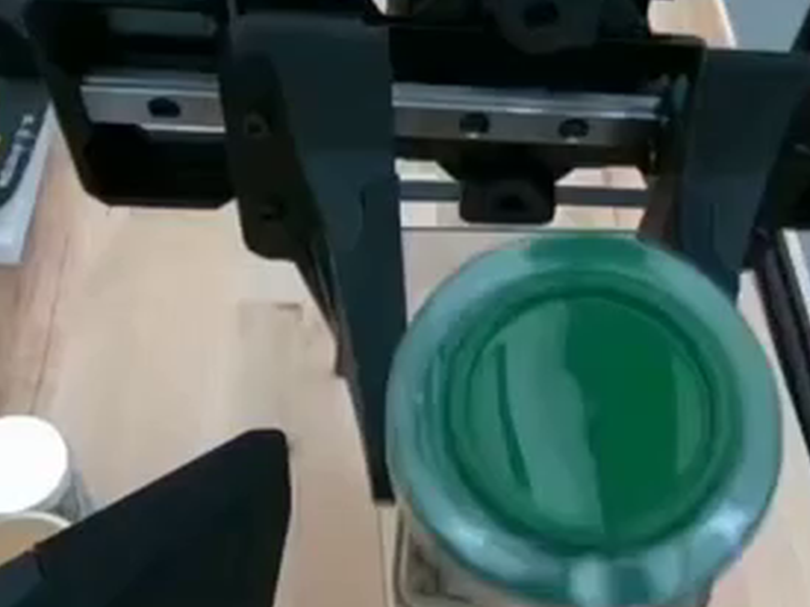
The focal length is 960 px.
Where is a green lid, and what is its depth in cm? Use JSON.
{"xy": [581, 384], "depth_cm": 10.8}
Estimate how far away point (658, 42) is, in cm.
18.4
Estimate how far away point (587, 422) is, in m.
0.11
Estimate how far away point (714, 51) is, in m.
0.17
